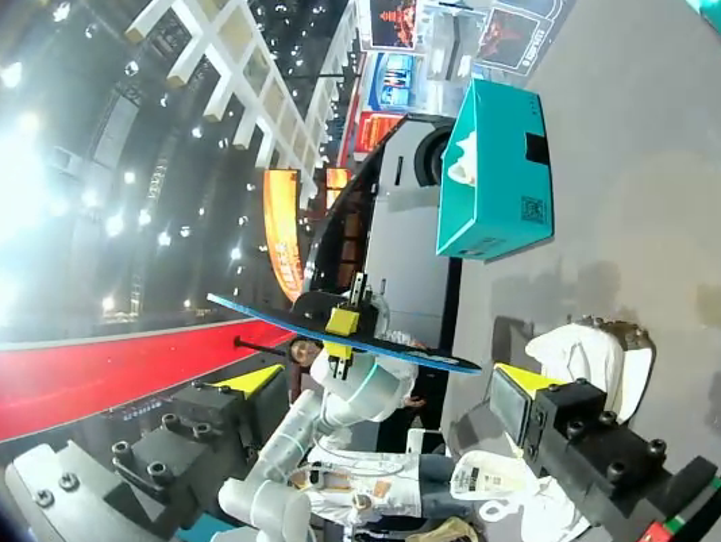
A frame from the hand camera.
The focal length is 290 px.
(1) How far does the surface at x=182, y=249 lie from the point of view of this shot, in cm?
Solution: 495 centimeters.
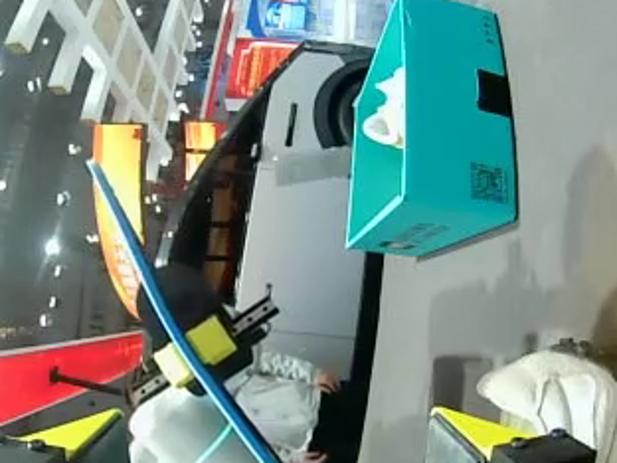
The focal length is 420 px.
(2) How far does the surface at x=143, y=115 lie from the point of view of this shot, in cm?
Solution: 704 centimeters.
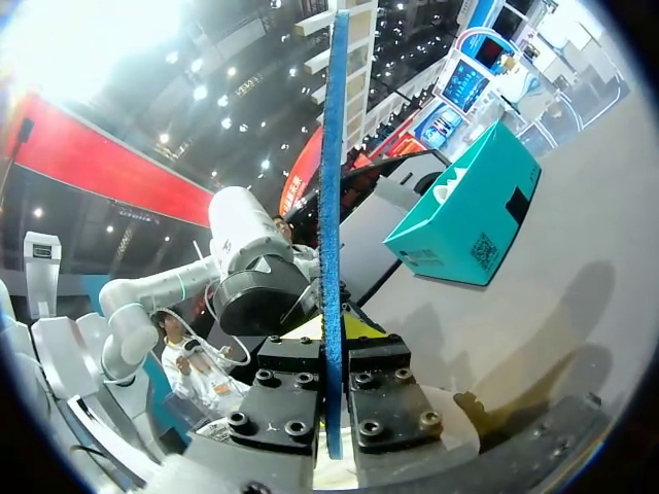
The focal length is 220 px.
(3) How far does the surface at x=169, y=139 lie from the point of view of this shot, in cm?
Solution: 371 centimeters.
